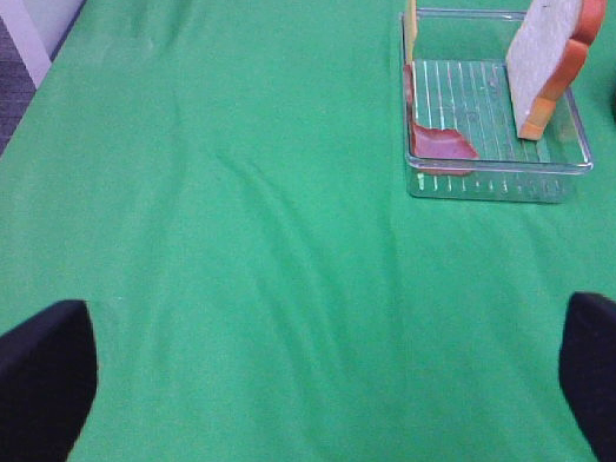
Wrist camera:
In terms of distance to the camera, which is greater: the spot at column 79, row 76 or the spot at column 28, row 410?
spot at column 79, row 76

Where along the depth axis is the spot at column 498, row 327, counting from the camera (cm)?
39.2

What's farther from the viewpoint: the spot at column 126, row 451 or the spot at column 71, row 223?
spot at column 71, row 223

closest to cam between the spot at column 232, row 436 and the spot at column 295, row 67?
spot at column 232, row 436

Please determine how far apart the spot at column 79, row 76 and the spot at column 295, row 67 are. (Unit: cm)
20.1

